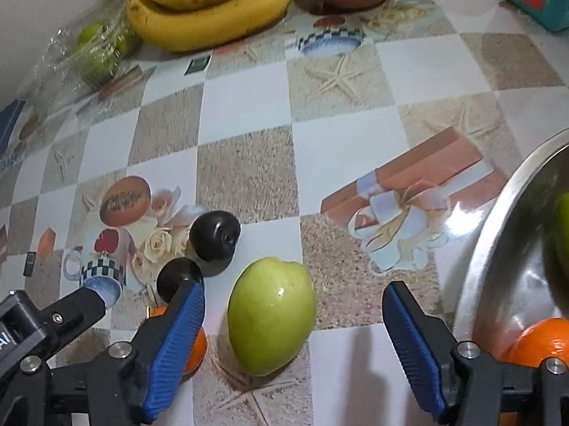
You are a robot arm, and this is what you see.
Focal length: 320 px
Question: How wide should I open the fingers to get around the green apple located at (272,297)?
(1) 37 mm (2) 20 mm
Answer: 1

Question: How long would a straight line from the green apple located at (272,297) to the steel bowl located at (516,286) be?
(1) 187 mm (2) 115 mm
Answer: 2

